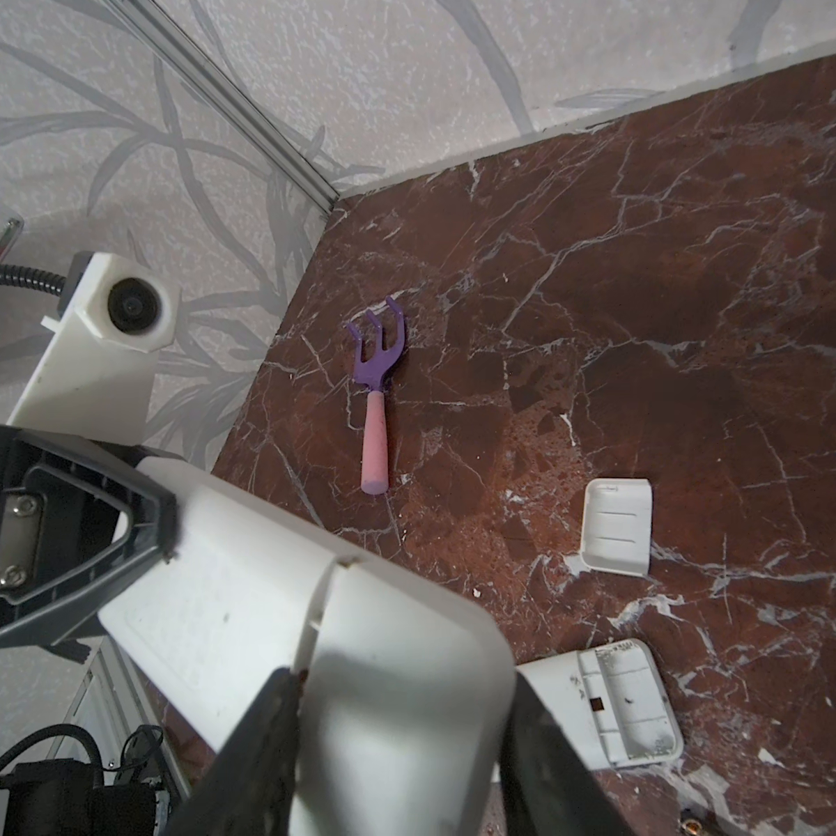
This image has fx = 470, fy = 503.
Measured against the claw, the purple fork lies left.
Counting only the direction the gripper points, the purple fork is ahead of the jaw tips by 42cm.
